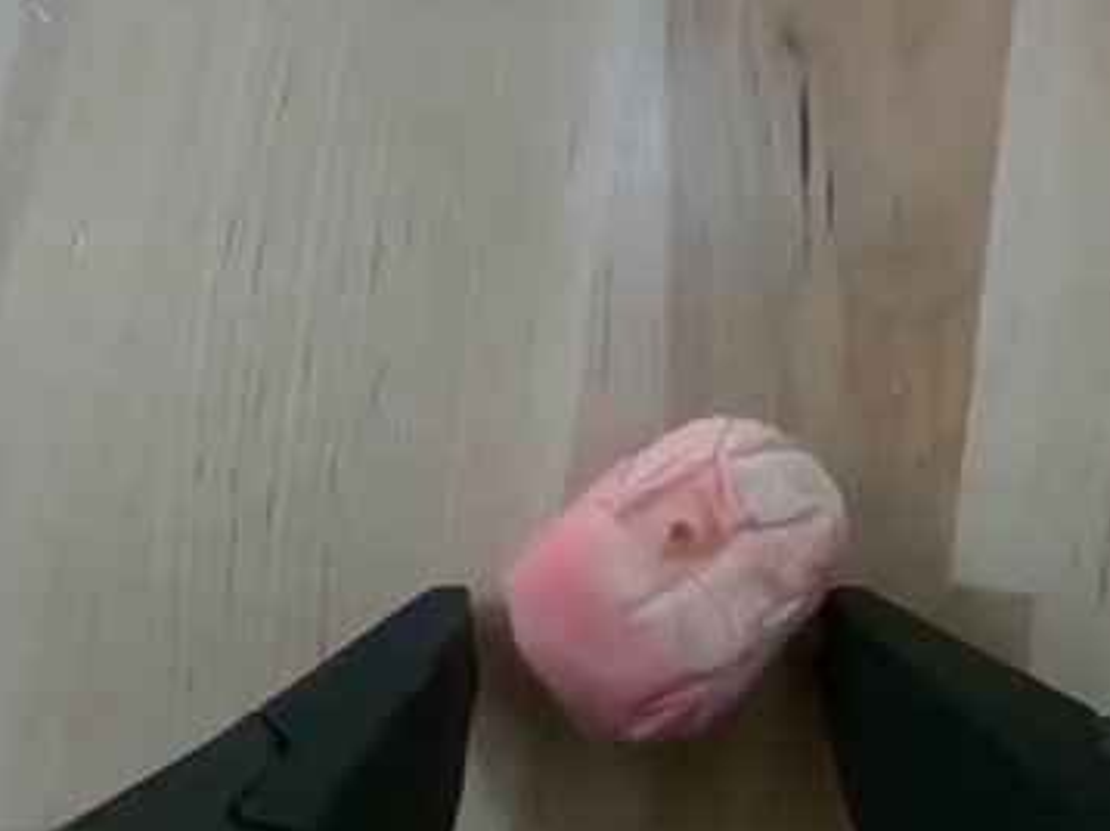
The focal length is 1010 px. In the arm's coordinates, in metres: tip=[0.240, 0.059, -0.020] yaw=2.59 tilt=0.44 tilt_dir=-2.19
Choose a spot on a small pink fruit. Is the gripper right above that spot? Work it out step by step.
Small pink fruit: pixel (677, 572)
Spot straight below the gripper: (663, 639)
Offset right in the picture ≈ 0.000 m
Offset up in the picture ≈ 0.007 m
Picture right, in the arm's axes = (cos(yaw), sin(yaw)) = (cos(2.59), sin(2.59)) = (-0.852, 0.524)
Picture up, in the arm's axes = (-sin(yaw), cos(yaw)) = (-0.524, -0.852)
Move = offset right × picture right + offset up × picture up = 0.000 × (-0.852, 0.524) + 0.007 × (-0.524, -0.852) = (-0.004, -0.006) m
Goal = tip + move = (0.240, 0.059) + (-0.004, -0.006) = (0.236, 0.053) m
Distance to move = √((-0.004)² + (-0.006)²) = 0.007 m
Lined up (within 0.02 m)? 0.007 < 0.02, so yes
